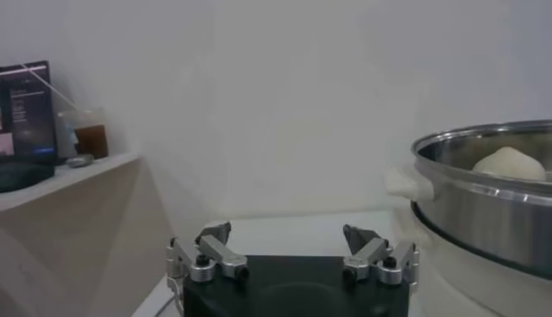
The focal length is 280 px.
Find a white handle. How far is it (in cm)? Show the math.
Position in the image: (409, 185)
Opposite edges: (386, 184), (430, 181)
Size in pixels = sqrt((430 - 386)^2 + (184 - 181)^2) = 44 px
Real size: about 4.4 cm
Depth = focal length * real size / size in pixels = 280 * 4.4 / 44 = 28.0 cm
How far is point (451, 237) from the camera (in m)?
0.274
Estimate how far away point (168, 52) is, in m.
0.681
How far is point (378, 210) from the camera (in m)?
0.663
